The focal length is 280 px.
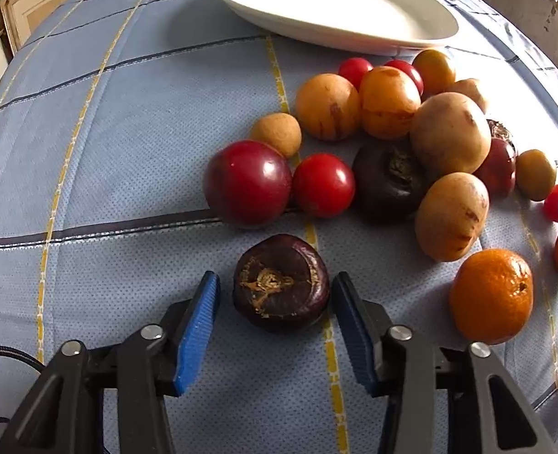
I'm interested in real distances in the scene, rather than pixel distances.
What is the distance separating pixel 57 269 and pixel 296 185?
142 mm

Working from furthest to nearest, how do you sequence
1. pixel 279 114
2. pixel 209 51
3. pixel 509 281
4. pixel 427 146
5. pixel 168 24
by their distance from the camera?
pixel 168 24 > pixel 209 51 > pixel 279 114 > pixel 427 146 > pixel 509 281

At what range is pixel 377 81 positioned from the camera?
0.13 meters

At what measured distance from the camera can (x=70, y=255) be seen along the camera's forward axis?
0.417ft

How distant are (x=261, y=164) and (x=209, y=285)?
0.05 m

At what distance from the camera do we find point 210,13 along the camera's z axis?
0.749 ft

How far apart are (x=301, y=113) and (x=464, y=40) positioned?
292 millimetres

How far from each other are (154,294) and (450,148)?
156mm

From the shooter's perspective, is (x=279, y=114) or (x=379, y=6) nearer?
(x=279, y=114)

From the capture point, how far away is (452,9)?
286mm

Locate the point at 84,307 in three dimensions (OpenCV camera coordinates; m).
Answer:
(-0.101, 0.043, 0.117)

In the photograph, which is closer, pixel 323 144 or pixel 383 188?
pixel 383 188

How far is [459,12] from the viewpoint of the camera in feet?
0.93

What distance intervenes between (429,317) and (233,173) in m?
0.11

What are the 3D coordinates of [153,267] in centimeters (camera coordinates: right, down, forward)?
(-6.1, 2.1, 12.8)

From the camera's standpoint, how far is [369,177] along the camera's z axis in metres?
0.13

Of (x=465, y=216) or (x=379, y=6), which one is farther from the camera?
(x=379, y=6)

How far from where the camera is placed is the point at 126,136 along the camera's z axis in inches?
6.30

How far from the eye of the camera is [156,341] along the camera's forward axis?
7.1 cm

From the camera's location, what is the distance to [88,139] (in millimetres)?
159

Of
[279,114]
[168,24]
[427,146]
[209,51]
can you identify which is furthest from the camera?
[168,24]

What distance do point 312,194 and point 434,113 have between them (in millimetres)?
72

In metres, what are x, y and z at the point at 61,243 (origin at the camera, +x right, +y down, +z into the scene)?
(-0.128, 0.012, 0.130)
